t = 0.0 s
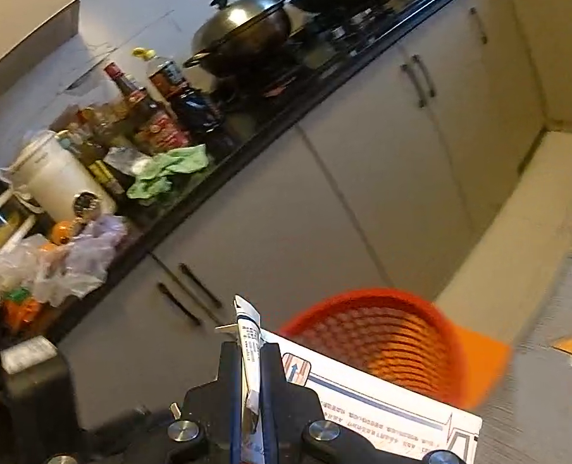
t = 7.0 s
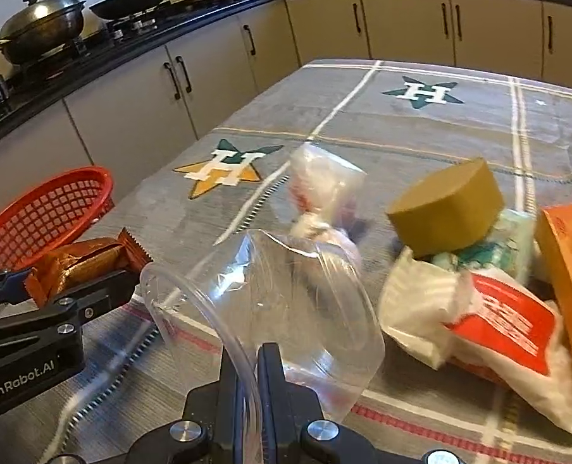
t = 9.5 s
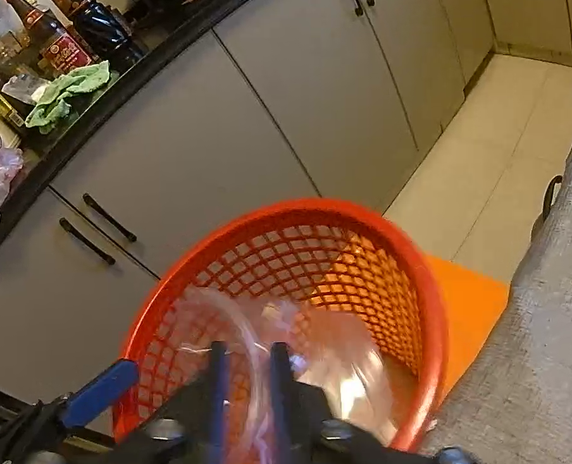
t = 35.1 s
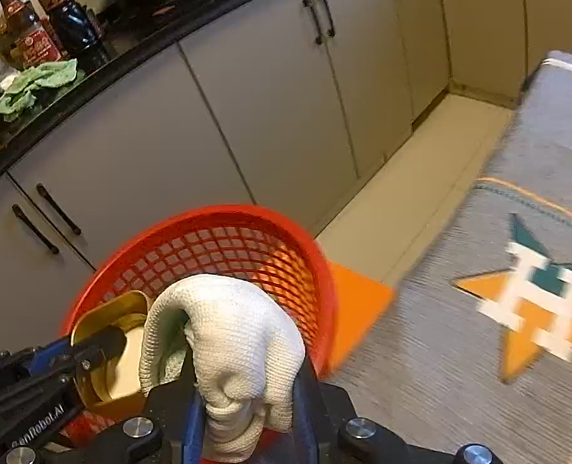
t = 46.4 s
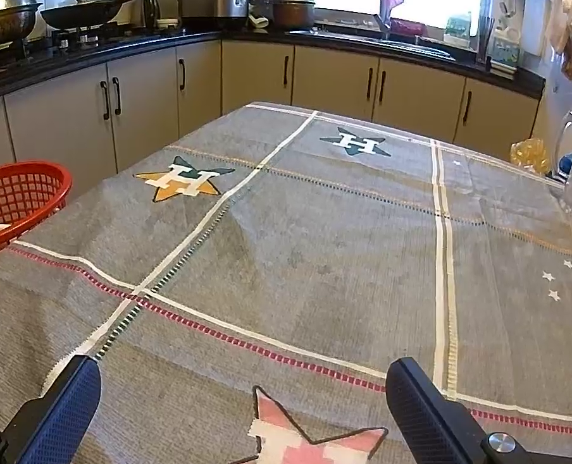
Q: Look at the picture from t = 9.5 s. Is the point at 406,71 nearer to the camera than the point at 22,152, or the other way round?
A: point at 22,152
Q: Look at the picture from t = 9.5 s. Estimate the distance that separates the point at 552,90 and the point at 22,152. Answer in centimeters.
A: 162.2
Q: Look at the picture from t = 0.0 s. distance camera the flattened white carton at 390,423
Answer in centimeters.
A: 14.3
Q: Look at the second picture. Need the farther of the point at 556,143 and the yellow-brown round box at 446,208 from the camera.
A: point at 556,143
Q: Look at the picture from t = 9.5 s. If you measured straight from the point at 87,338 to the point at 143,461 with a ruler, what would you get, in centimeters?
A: 70.6
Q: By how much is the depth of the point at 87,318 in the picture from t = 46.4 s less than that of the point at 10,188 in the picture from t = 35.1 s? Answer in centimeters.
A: 30.4
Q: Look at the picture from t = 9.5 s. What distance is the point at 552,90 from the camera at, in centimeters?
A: 111.9
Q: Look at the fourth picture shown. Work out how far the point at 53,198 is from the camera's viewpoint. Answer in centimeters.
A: 59.3
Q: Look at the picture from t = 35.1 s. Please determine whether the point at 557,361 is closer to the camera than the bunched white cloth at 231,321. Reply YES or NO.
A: NO
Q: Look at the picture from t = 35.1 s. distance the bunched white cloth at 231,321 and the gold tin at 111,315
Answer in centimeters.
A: 15.3
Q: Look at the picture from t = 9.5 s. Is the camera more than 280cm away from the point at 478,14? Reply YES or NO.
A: NO
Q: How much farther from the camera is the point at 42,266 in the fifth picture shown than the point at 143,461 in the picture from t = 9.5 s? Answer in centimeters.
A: 19.4
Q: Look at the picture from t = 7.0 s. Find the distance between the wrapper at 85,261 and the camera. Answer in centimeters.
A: 18.1
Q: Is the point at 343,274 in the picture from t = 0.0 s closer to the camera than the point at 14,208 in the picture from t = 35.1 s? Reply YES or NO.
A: NO
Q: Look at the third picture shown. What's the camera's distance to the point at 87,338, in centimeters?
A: 65.4
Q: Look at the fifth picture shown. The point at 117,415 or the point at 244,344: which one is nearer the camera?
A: point at 117,415
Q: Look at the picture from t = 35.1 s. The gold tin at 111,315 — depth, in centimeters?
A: 21.7
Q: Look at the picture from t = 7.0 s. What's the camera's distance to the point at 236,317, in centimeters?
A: 12.5
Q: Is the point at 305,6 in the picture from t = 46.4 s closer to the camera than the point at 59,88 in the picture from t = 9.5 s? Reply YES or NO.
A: NO
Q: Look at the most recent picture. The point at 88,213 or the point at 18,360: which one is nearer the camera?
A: point at 18,360
